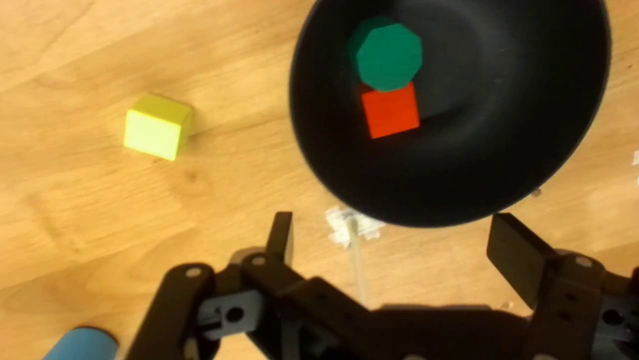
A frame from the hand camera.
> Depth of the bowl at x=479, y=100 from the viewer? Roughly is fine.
10 in
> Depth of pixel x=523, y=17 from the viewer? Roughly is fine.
9 in
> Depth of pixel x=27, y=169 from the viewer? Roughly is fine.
12 in
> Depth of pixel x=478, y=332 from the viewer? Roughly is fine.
3 in
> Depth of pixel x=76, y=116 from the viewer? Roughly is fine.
11 in
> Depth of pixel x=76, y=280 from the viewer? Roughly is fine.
14 in
